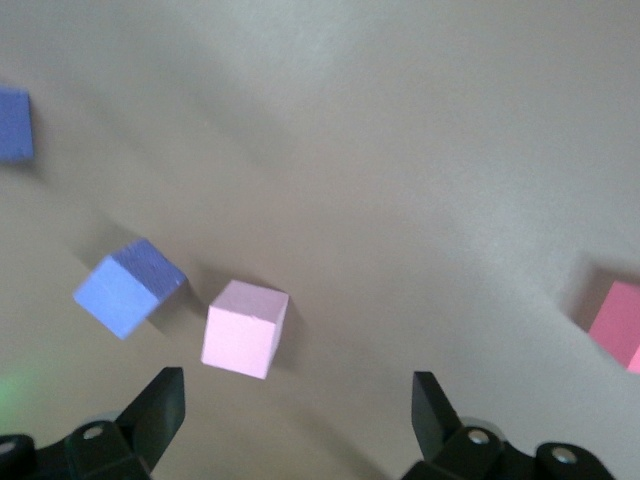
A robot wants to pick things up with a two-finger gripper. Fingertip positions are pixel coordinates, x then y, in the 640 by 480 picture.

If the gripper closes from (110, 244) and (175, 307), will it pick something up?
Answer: Yes

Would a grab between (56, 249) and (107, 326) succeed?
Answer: No

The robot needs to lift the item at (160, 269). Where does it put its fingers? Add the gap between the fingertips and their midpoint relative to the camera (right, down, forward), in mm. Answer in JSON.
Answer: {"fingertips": [[105, 251], [158, 321]], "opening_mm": 84, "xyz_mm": [-185, 42, 374]}

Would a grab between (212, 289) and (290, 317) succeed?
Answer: Yes

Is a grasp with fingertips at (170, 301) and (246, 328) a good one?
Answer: No

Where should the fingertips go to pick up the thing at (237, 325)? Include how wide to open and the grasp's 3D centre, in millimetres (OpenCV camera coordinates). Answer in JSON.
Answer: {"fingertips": [[206, 316], [287, 337]], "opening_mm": 81, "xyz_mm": [-73, 79, 370]}

